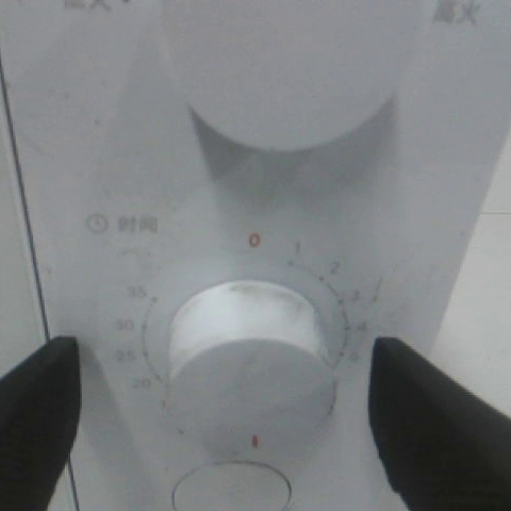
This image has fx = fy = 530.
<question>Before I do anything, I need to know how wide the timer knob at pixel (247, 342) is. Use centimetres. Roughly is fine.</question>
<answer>3</answer>
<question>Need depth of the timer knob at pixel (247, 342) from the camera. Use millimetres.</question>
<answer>105</answer>
